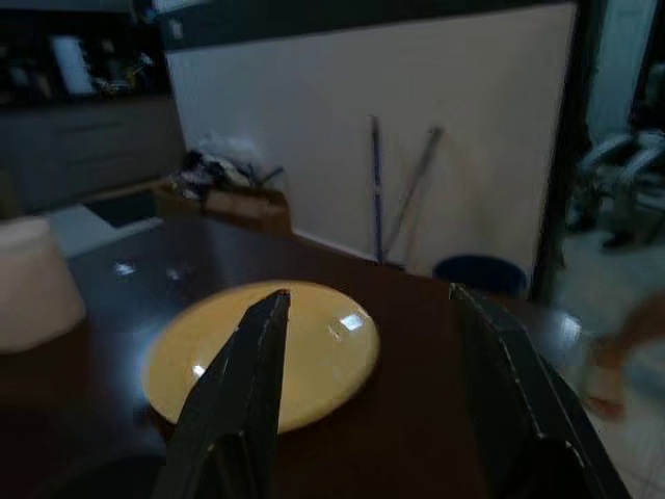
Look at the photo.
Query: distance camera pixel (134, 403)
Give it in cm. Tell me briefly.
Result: Somewhere near 37.6 cm.
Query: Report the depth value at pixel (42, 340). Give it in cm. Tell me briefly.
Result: 47.0 cm.
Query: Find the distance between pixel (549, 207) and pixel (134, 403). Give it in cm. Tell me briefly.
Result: Looks like 120.1 cm.
